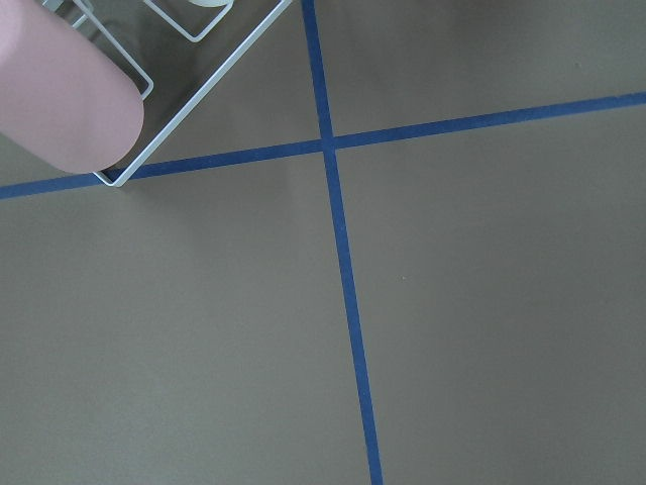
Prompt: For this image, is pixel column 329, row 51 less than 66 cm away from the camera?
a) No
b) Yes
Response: b)

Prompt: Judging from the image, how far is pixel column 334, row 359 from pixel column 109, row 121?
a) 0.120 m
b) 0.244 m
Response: b)

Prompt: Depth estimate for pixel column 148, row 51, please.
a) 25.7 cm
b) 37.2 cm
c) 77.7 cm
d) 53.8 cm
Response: b)

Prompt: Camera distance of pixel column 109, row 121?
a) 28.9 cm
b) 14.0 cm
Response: a)

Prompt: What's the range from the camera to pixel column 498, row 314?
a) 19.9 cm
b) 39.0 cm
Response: b)

